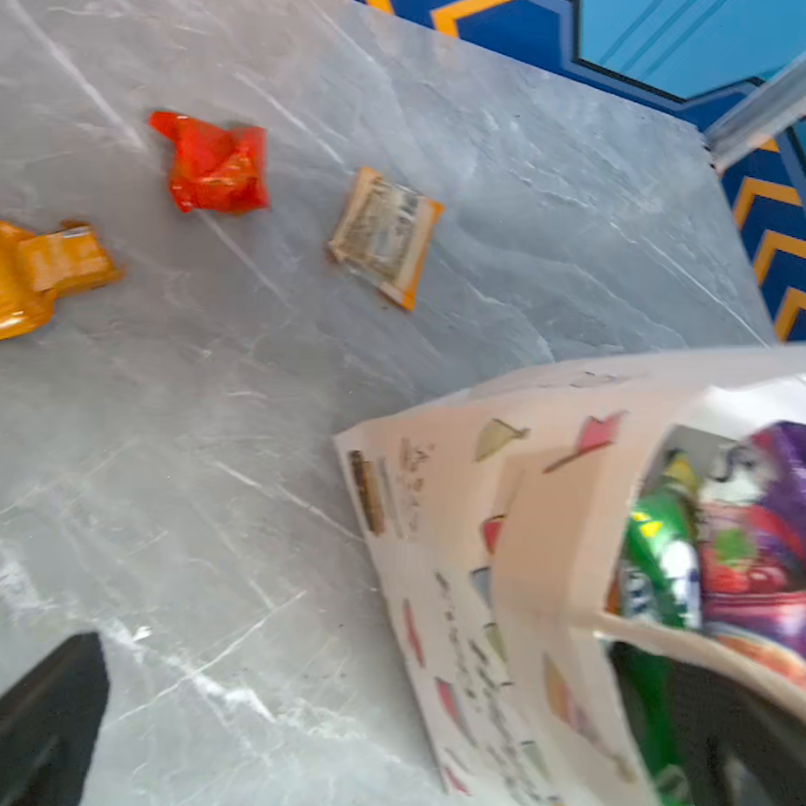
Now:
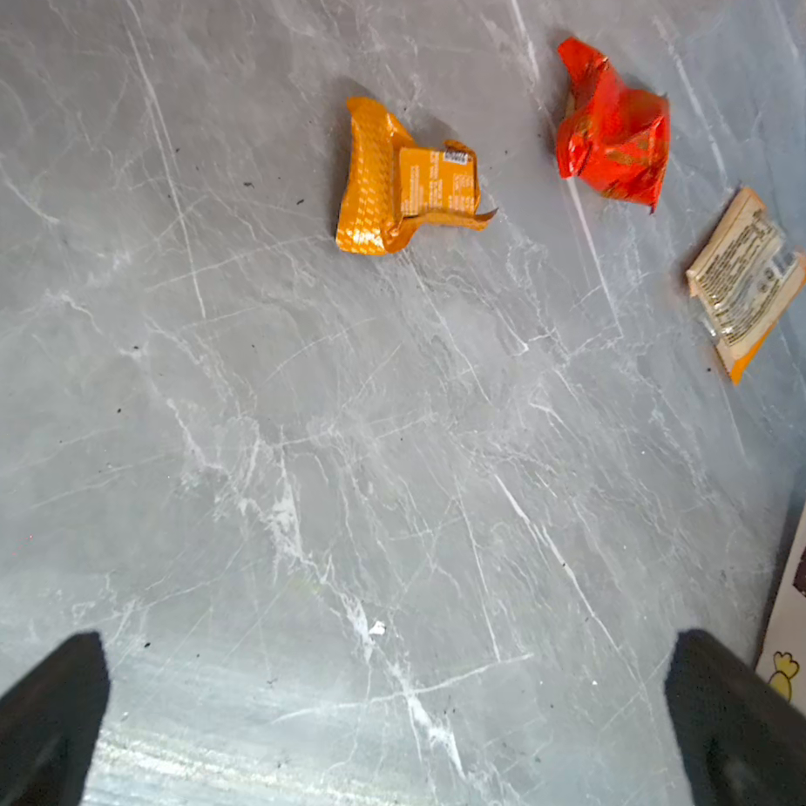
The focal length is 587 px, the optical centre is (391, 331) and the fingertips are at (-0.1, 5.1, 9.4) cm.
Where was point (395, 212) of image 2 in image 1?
[29, 293]
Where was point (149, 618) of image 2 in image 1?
out of view
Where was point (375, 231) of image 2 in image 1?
[16, 314]
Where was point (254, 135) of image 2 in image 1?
out of view
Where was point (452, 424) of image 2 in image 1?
[157, 438]
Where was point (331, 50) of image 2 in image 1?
out of view
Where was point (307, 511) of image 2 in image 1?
[34, 564]
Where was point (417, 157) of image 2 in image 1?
[36, 244]
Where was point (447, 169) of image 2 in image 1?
[68, 243]
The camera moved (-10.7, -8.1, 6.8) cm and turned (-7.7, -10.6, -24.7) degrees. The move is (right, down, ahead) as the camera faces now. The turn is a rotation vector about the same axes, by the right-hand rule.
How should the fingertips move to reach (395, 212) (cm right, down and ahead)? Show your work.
In image 1: (29, 293)
Lens distortion: small
Without the rotation = (29, 293) rotated by (7.7, 10.6, 24.7) degrees = (214, 102)
Disparity in x = 214 - 395 = -181 px
Pixels from centre = 214 - 391 = -177 px
Depth = (focal length · move right - pixels from centre · move ahead) / disparity = (587 · (-10.7) - (-177) · 6.8) / (-181) = (-6280.9 - (-1203.6)) / (-181) = -5077.3 / (-181) = 28.1 cm
Right of the camera ≈ 0.2 cm
Down from the camera ≈ -5.4 cm
From the fingertips = (right, down, depth) - fingertips = (0.2, -5.4, 28.1) - (-0.1, 5.1, 9.4) = (0.3, -10.5, 18.7) cm
Between the fingers? no
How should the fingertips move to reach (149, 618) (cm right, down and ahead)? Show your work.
In image 1: out of view, so can't triangulate
Estimated depth ≈ 23.9 cm
Right of the camera ≈ -9.8 cm
Down from the camera ≈ 10.9 cm
From the fingertips = (right, down, depth) - fingertips = (-9.8, 10.9, 23.9) - (-0.1, 5.1, 9.4) = (-9.7, 5.8, 14.5) cm
Between the fingers? no
